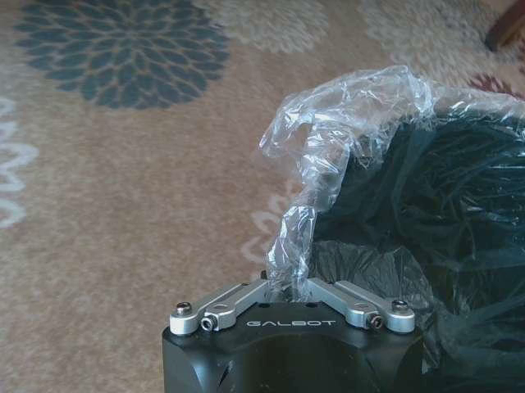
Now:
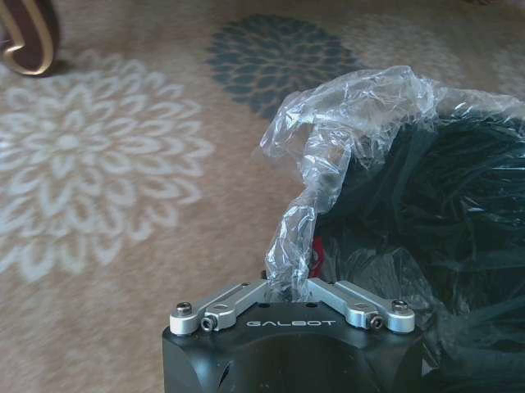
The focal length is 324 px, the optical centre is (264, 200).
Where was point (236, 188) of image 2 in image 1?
[71, 195]
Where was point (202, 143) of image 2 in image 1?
[20, 148]
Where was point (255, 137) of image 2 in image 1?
[93, 130]
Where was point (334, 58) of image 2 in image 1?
[184, 21]
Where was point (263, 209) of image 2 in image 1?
[108, 212]
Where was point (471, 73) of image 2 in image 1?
[337, 20]
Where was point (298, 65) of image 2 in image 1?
[140, 34]
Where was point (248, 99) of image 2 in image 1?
[80, 84]
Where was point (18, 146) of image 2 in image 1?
out of view
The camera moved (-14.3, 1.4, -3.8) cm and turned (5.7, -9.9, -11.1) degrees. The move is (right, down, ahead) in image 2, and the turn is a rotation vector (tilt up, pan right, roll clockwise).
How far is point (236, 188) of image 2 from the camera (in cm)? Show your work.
In image 1: (71, 195)
Lens distortion: small
With the camera's turn undone = (71, 195) rotated by (-5.7, 9.9, 11.1) degrees = (142, 197)
Disparity in x = 142 - 236 = -94 px
Pixels from centre = 142 - 264 = -122 px
Depth = (focal length * move right - pixels from centre * move ahead) / disparity = (324 * (-14.3) - (-122) * (-3.8)) / (-94) = (-4633.2 - 463.6) / (-94) = -5096.8 / (-94) = 54.2 cm
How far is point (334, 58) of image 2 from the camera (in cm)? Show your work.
In image 1: (184, 21)
Lens distortion: small
With the camera's turn undone = (184, 21) rotated by (-5.7, 9.9, 11.1) degrees = (274, 58)
Disparity in x = 274 - 334 = -60 px
Pixels from centre = 274 - 264 = 10 px
Depth = (focal length * move right - pixels from centre * move ahead) / disparity = (324 * (-14.3) - 10 * (-3.8)) / (-60) = (-4633.2 - (-38)) / (-60) = -4595.2 / (-60) = 76.6 cm
